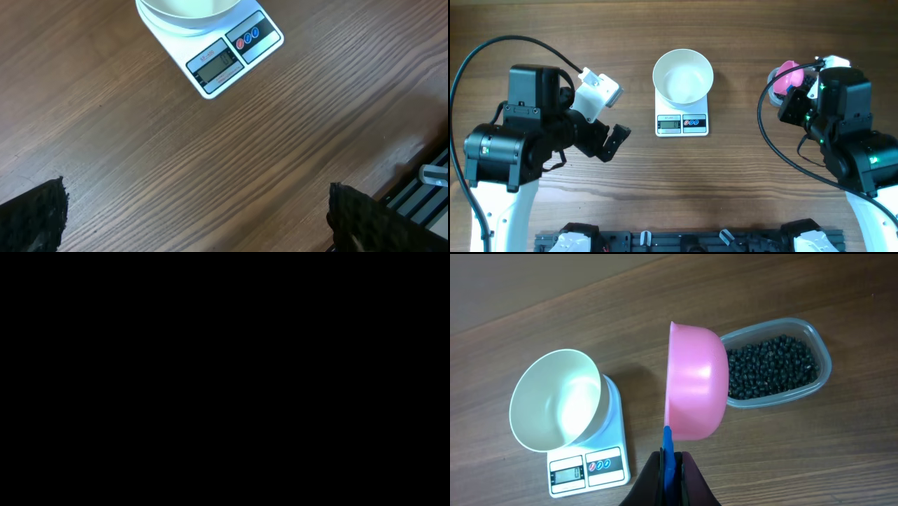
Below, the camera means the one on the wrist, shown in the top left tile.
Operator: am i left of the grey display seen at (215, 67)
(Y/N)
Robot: Y.
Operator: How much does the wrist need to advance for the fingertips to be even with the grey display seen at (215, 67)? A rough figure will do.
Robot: 31cm.
